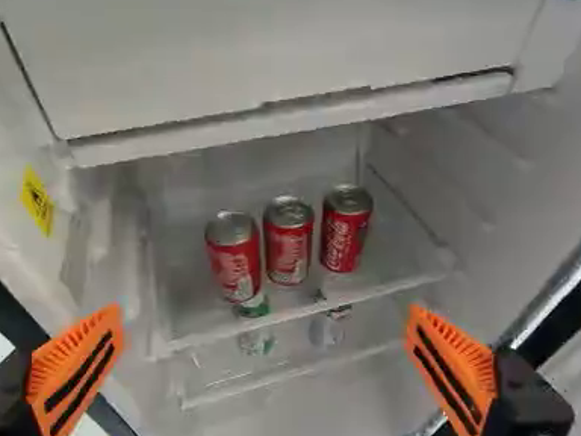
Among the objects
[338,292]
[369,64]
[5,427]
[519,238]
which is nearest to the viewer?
[5,427]

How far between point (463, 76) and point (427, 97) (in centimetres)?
3.5

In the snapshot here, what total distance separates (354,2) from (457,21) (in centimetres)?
8.0

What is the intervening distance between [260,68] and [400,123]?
1.182ft

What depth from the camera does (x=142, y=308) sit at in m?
0.38

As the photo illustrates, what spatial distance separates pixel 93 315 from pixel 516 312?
434 mm

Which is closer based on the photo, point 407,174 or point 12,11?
point 12,11

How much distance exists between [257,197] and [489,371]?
52.4 cm

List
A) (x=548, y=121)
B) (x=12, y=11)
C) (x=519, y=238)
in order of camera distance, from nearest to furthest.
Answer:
(x=12, y=11) → (x=548, y=121) → (x=519, y=238)

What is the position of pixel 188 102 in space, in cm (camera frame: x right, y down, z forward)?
(-6.4, -7.1, 22.3)

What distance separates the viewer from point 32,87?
7.40 inches

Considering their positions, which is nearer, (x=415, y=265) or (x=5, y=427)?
(x=5, y=427)

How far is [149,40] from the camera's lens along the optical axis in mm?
193

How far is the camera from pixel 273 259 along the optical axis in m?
0.42

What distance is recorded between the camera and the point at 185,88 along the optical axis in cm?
21.7

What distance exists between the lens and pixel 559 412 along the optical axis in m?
0.11

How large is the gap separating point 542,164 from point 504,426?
30.7cm

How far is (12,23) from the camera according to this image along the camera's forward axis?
6.55 inches

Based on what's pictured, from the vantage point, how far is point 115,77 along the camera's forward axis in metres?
0.20

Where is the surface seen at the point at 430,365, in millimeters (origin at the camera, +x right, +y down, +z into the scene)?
(60, 64, 158)

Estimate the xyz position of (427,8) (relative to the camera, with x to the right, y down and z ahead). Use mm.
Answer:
(85, -131, 239)

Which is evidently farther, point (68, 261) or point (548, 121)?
point (548, 121)

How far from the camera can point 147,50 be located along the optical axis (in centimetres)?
19.6
